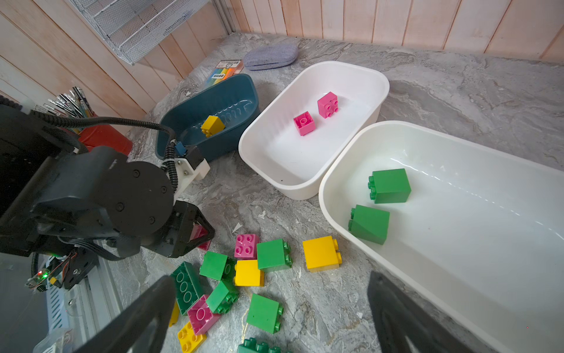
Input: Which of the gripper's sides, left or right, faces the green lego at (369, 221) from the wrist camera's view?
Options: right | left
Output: right
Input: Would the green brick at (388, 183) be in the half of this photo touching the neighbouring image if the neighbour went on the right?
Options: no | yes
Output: yes
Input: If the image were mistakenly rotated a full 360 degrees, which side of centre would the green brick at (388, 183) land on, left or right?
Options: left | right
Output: right
